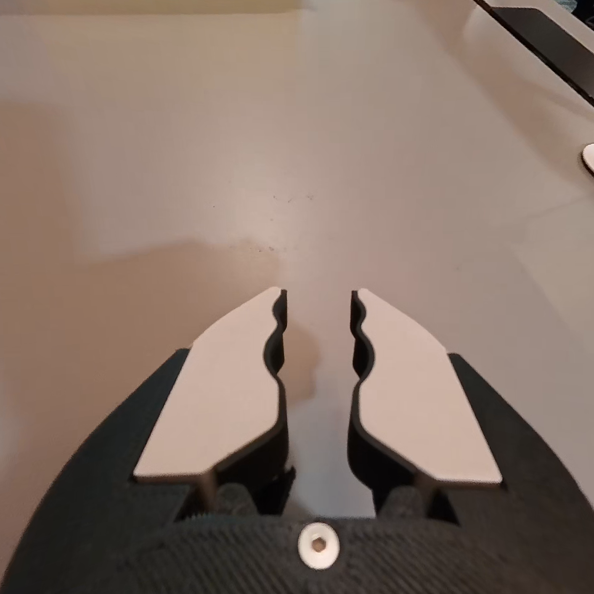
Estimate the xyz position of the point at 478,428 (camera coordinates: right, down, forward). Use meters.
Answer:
(0.040, 0.029, 0.070)

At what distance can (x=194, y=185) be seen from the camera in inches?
8.83

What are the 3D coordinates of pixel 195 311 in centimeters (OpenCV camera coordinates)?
(-5.2, 0.8, 18.0)

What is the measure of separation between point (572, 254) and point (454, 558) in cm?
27.8

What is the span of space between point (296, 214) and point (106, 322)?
0.126m

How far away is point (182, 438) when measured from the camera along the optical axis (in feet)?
0.232

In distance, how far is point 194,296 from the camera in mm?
185

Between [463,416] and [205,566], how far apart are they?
0.190ft

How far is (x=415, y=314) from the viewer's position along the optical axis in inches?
7.78

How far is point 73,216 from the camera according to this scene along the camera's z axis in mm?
200

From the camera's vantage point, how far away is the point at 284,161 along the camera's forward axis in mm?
247

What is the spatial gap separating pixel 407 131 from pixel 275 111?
0.367 ft

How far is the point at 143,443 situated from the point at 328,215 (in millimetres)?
186

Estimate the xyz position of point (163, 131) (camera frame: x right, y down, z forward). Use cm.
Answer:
(-9.0, -11.3, 24.5)

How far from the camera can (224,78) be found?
0.287m

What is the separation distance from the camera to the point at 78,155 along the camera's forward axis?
8.79 inches

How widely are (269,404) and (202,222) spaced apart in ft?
0.516

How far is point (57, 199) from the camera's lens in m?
0.204
